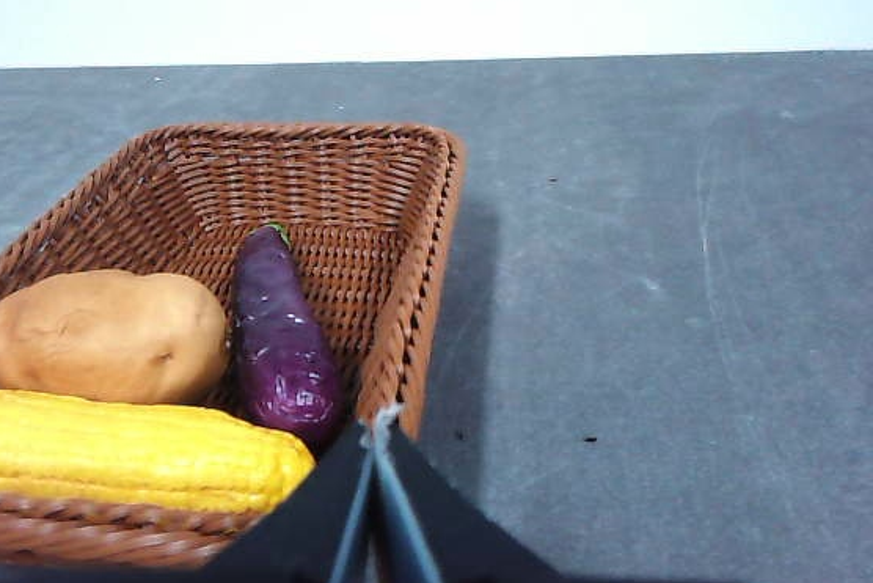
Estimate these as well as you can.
Q1. the depth at the brown wicker basket?
1. 49.4 inches
2. 16.1 inches
3. 9.2 inches
4. 28.2 inches
A1. 2

Q2. distance camera the corn cob
1. 18.6 inches
2. 8.9 inches
3. 39.1 inches
4. 82.2 inches
A2. 2

Q3. how wide the purple eggplant is?
1. 2.7 inches
2. 1.3 inches
A3. 2

Q4. Next, the distance between the corn cob located at (10,442) and the potato located at (96,333).
1. 3.5 inches
2. 1.8 inches
3. 0.9 inches
4. 6.9 inches
A4. 2

Q5. Next, the distance between the brown wicker basket located at (365,192) and the purple eggplant located at (288,373).
1. 12.5 inches
2. 7.2 inches
A5. 2

